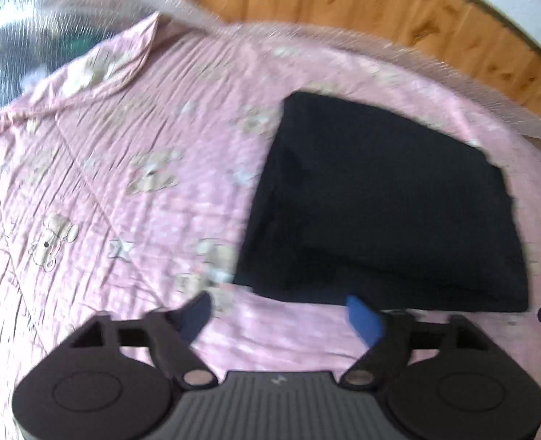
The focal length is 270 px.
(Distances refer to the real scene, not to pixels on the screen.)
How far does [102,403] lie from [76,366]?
0.018 metres

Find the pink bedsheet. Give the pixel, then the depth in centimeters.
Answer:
(107, 191), 24.9 centimeters

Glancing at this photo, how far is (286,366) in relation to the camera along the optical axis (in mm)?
192

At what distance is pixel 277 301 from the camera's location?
21.8cm

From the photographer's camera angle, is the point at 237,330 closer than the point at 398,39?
Yes

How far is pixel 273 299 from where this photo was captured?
21.8 cm

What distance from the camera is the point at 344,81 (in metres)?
0.369

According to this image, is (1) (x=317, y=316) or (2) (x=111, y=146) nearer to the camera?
(1) (x=317, y=316)

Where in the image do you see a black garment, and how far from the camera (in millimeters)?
(384, 206), 262 millimeters

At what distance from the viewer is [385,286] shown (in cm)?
22.8

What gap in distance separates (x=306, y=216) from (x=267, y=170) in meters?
0.064

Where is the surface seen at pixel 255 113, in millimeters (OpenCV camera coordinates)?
(-19, -131, 317)

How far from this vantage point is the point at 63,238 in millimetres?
219

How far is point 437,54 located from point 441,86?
65 millimetres

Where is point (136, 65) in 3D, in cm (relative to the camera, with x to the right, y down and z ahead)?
(-21.7, -25.2, 34.8)

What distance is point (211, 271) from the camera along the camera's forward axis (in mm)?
223

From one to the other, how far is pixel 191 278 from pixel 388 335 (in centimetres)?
17.7

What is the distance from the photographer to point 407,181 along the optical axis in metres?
0.279

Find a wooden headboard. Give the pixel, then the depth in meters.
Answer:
(405, 27), 0.336 meters

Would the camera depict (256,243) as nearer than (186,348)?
No
